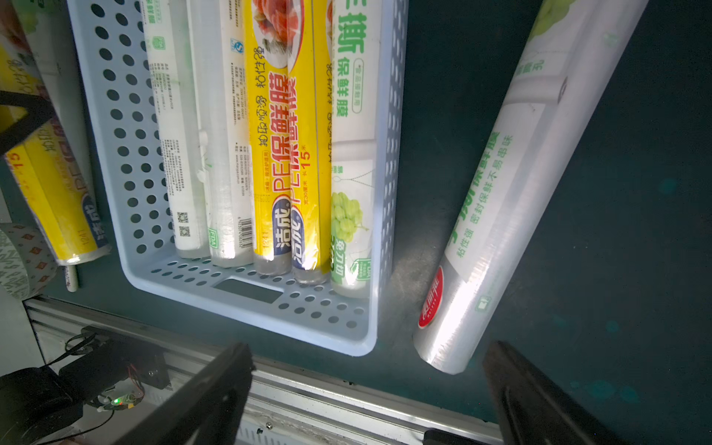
Question: Am I right that pixel (214, 378) is closer to the camera than pixel (208, 209), or not? (yes/no)
Answer: Yes

Question: What depth does the camera see pixel (538, 211) at?
Answer: About 156 millimeters

Question: Can you tell how far pixel (586, 161) is from the camera?
Answer: About 177 millimeters

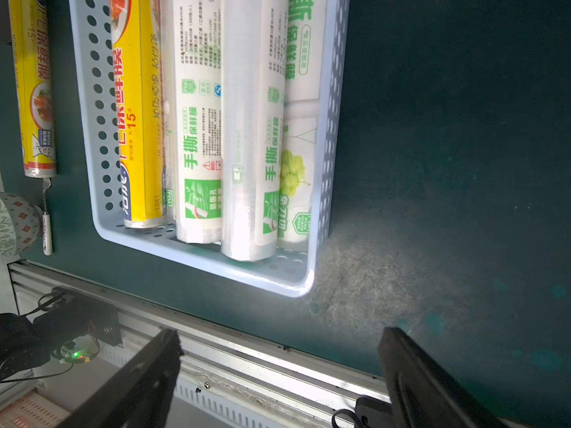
Question: Am I right that pixel (308, 372) is closer to the camera than pixel (553, 408), or not? (yes/no)
Answer: No

Question: What depth does the camera see pixel (195, 285) at?
Answer: About 330 millimeters

Question: Can you tell how far pixel (222, 202) is from the camera?
Answer: About 187 millimeters

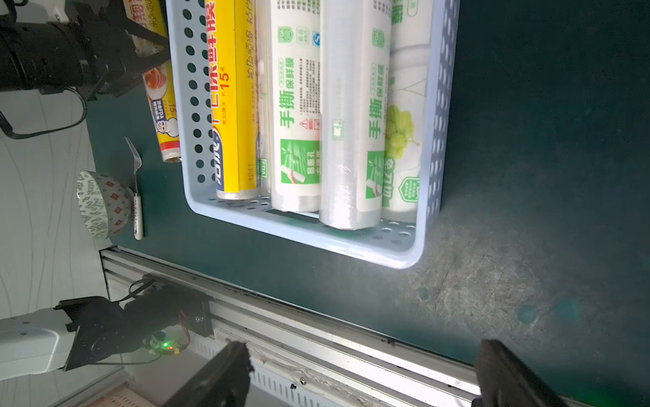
Question: Am I right that pixel (256, 161) is closer to the camera than pixel (260, 253), or not? (yes/no)
Answer: Yes

Question: What depth does the camera see pixel (345, 273) at?
Answer: About 303 millimeters

Question: Can you tell how far pixel (348, 366) is from the camera?
Answer: About 320 millimeters

